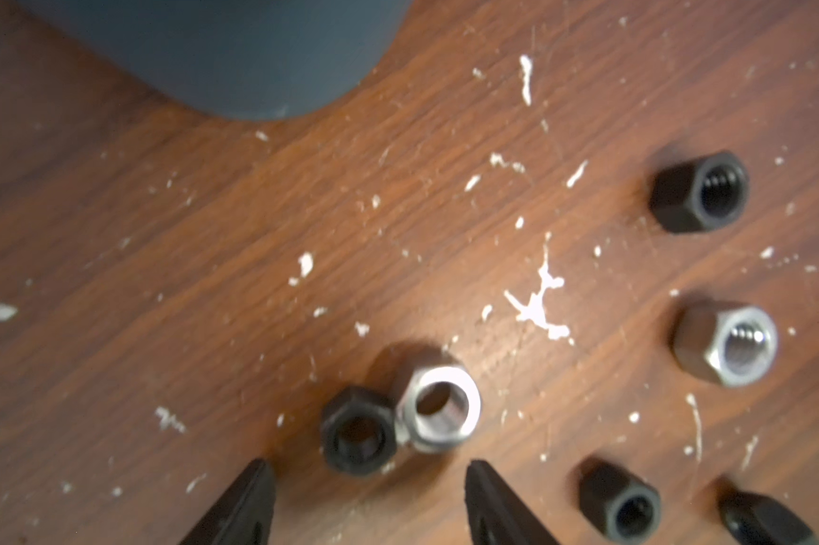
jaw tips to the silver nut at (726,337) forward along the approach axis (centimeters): 2.6
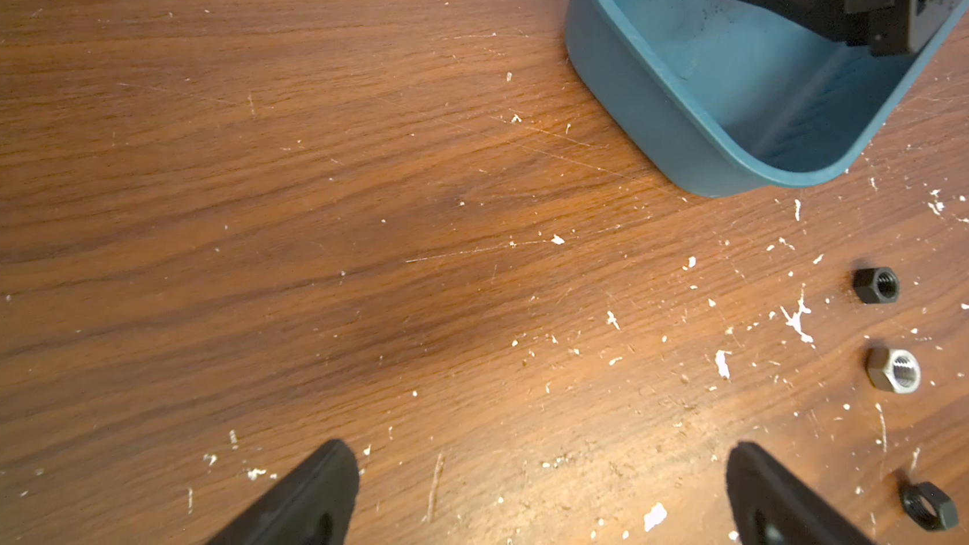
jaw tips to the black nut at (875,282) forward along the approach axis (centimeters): 13.5
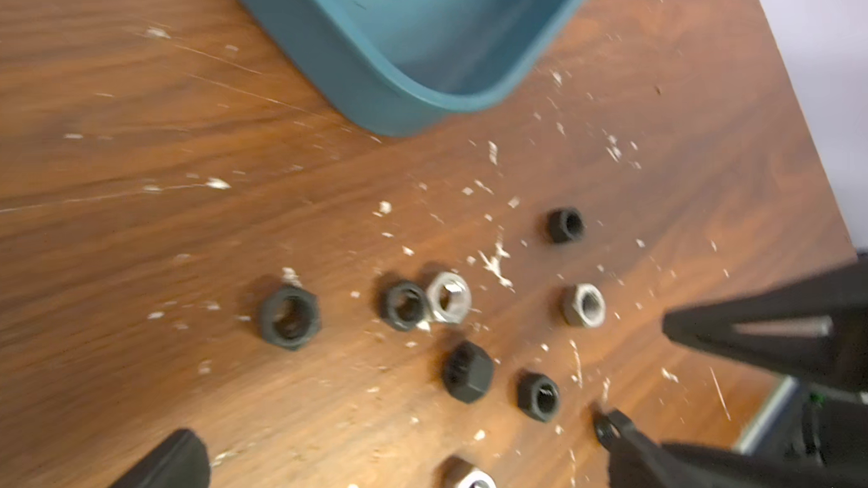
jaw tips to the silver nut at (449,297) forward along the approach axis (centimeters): 11.5
